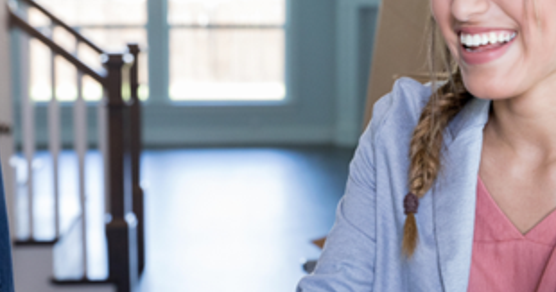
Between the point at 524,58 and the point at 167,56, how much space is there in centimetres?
684

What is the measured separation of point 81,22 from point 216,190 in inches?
104

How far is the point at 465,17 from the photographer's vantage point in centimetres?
112

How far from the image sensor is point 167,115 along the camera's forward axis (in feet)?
25.9

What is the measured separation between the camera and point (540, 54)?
1126 mm

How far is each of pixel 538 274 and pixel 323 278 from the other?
0.29 meters

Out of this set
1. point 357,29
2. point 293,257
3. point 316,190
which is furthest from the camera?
point 357,29

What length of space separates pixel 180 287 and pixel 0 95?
116 centimetres

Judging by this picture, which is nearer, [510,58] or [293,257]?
[510,58]

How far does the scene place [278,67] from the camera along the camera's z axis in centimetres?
802

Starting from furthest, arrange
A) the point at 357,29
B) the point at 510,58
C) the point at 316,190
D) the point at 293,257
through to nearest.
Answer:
the point at 357,29 > the point at 316,190 > the point at 293,257 > the point at 510,58

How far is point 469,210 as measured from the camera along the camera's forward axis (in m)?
1.18

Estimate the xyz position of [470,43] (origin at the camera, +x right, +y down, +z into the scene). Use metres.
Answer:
(0.25, -0.13, 1.15)

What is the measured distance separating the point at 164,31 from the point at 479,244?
6798 mm

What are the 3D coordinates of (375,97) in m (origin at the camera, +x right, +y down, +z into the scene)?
(0.22, -0.11, 2.04)

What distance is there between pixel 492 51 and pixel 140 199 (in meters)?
3.23

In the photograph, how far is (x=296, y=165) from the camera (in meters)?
6.88

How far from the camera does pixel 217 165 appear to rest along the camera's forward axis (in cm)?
694

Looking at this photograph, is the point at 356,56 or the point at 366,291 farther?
the point at 356,56

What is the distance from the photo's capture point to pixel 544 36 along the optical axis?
3.66 feet

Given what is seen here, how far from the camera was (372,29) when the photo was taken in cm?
769

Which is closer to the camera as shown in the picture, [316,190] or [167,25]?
[316,190]

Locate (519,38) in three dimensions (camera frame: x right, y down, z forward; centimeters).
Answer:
(31, -14, 113)
